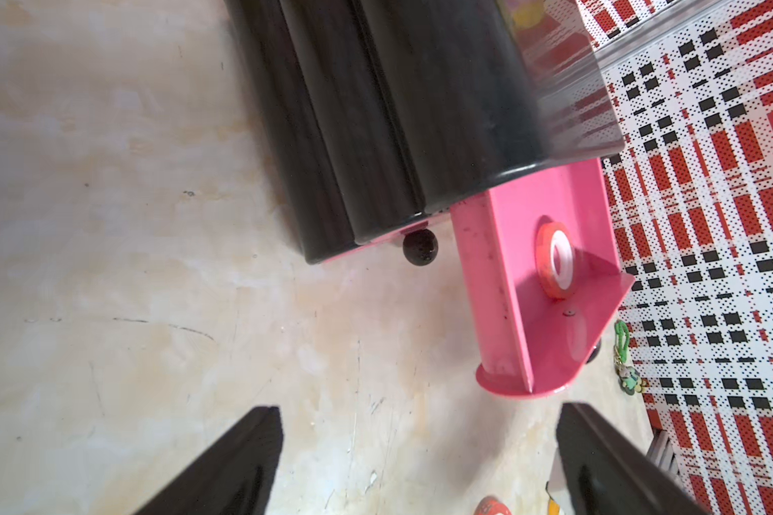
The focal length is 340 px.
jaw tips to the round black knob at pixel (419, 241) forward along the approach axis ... 0.188 metres
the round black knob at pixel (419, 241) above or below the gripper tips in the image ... above
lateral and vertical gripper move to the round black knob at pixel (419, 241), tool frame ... right by 0.003 metres / down by 0.050 metres
